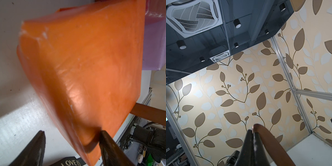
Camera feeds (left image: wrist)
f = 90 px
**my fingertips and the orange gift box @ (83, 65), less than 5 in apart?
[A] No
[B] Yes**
[B]

